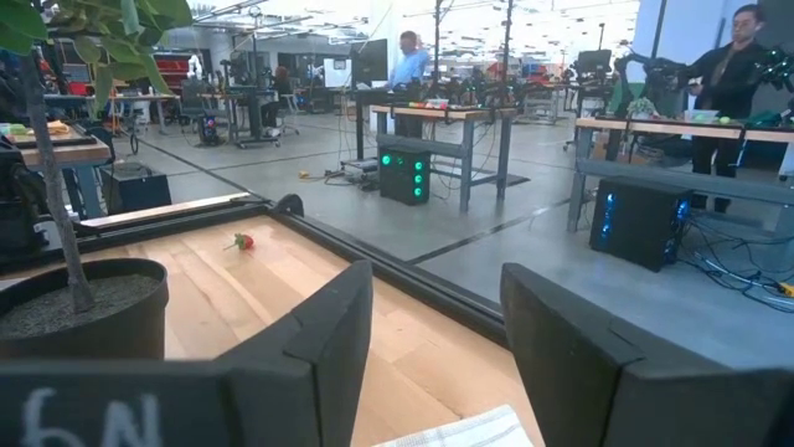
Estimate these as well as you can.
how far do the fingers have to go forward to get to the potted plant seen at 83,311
7.0 in.
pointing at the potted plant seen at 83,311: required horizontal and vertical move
10.4 in left / 4.8 in down.
